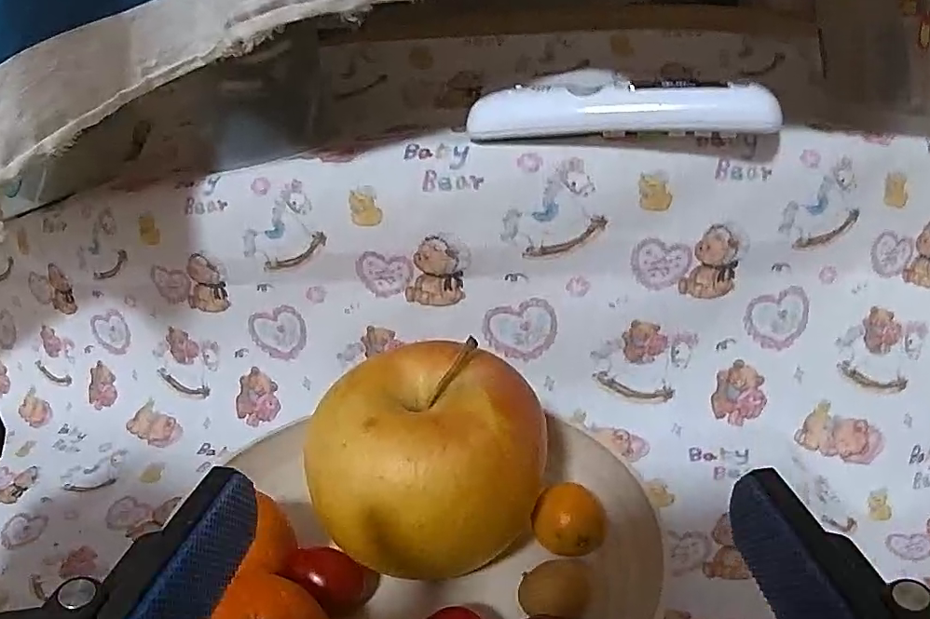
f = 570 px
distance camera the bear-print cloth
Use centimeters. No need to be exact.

26

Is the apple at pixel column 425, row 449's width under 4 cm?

nope

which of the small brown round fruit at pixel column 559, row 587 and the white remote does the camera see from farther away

white remote

